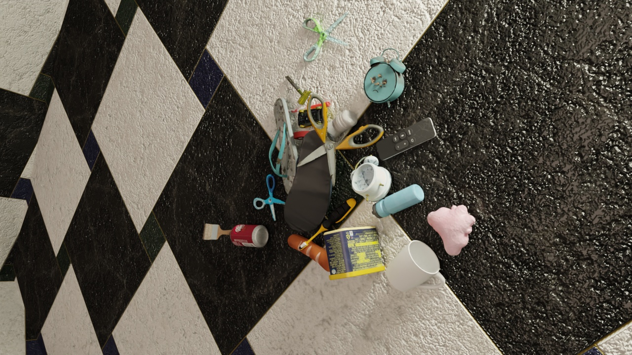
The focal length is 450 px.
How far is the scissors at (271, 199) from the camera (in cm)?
130.0
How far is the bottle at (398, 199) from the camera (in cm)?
100.5
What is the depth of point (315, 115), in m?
1.158
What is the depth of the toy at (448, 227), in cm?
91.0
